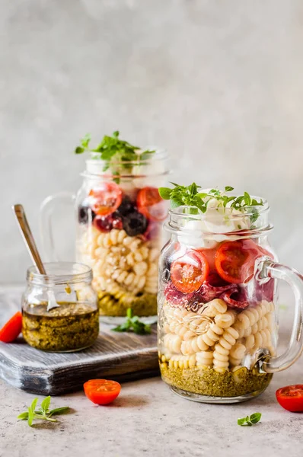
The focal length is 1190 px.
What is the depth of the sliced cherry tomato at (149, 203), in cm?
90.8
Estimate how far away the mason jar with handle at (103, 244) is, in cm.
91.1
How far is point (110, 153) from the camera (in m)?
0.91
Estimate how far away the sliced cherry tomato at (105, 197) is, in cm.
90.6
